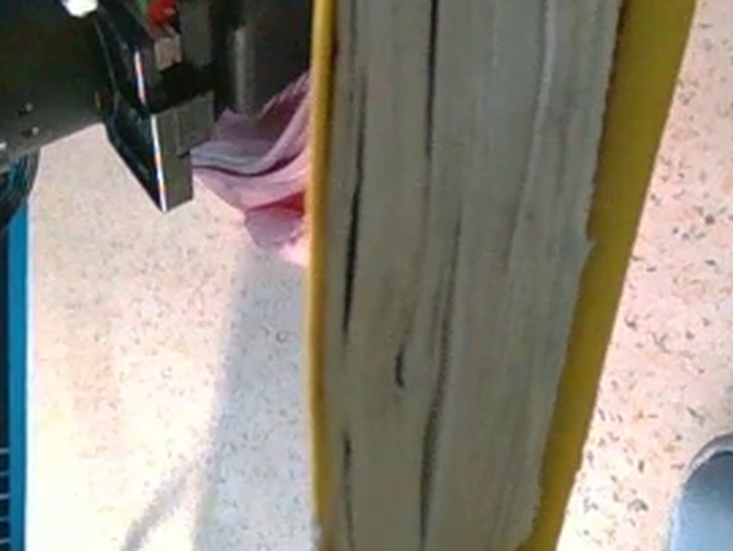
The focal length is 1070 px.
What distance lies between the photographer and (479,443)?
0.060 meters

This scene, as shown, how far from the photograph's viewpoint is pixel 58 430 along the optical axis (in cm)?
71.5

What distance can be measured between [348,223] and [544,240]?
0.038 feet

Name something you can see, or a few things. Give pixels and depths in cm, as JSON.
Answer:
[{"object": "yellow book", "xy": [498, 33], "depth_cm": 5.4}]

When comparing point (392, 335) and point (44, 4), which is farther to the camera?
point (44, 4)

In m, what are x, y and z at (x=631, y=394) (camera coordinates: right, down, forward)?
(0.079, 0.035, 0.314)

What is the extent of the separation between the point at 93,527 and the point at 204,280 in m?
0.226

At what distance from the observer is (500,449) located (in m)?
0.061

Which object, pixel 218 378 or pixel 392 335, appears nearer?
pixel 392 335

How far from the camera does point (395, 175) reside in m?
0.054

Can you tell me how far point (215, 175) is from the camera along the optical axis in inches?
14.58

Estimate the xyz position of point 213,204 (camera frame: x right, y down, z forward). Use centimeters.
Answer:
(-7.4, -3.4, 52.1)

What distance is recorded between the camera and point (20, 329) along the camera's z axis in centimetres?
79.1

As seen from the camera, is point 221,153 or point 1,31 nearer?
point 1,31

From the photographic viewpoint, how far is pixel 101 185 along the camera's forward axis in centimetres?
63.8

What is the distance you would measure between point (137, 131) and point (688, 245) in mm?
155

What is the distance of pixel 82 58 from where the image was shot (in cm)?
27.4

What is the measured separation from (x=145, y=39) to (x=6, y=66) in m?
0.036
